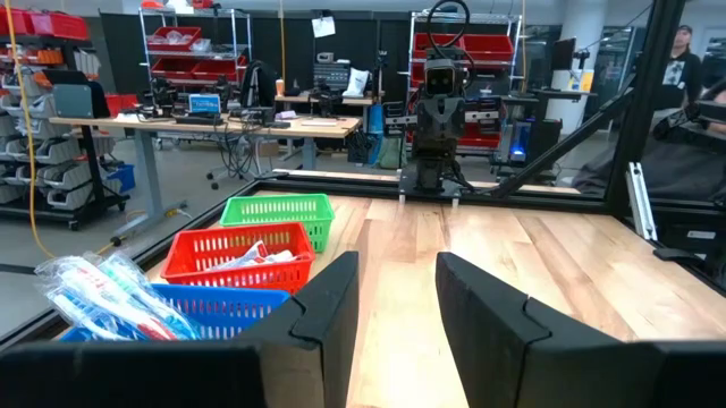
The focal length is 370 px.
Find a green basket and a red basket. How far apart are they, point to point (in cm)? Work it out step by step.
Green basket: at (306, 209), depth ≈ 60.2 cm
Red basket: at (205, 247), depth ≈ 46.1 cm
Offset in the image plane ≈ 11.5 cm
Depth offset = 60.2 - 46.1 = 14.1 cm
Straight-line distance = √(offset in the image plane² + depth offset²) = √(11.5² + 14.1²) = 18.2 cm
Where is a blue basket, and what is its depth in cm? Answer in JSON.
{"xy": [225, 309], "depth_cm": 33.8}
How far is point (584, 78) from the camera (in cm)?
374.9
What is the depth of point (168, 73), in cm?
471.6
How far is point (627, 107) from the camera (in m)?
0.647
